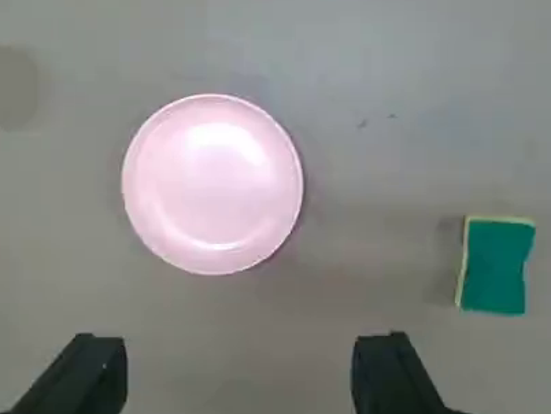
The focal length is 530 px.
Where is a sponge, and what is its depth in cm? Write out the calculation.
Pixel: (495, 263)
Edge pixels: (490, 313), (500, 216)
Apparent span = sqrt((500 - 490)**2 + (313 - 216)**2) = 98 px
Actual span ~ 10.4 cm
Distance from the camera = focal length * actual span / apparent span = 530 * 10.4 / 98 = 56.2 cm
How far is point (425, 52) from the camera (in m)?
0.567
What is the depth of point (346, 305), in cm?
60.4
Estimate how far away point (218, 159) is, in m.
0.597
